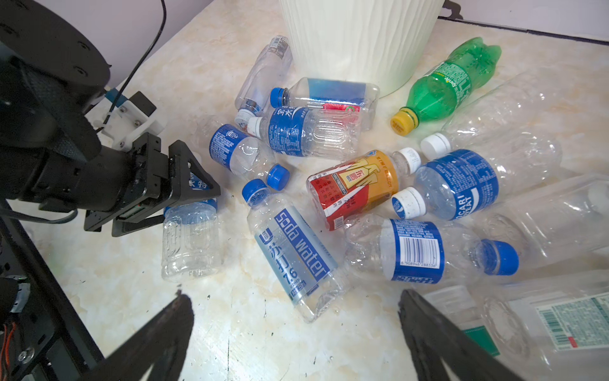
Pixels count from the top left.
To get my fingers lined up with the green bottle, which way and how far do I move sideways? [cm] 19.3 right
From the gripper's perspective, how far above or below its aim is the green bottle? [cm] 6.6 up
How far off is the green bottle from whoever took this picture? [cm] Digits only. 26.9
